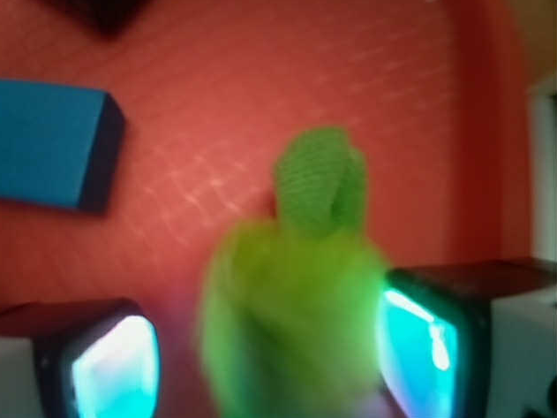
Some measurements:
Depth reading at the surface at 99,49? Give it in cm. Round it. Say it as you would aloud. Nine centimetres.
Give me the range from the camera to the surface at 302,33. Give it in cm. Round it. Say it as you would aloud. Ten centimetres.
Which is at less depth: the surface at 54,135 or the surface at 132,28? The surface at 54,135.
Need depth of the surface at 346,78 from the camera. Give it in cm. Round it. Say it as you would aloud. Ten centimetres.
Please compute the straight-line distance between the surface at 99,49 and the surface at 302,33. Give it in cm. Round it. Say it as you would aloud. Seven centimetres.
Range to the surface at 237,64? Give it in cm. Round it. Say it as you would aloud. Ten centimetres.
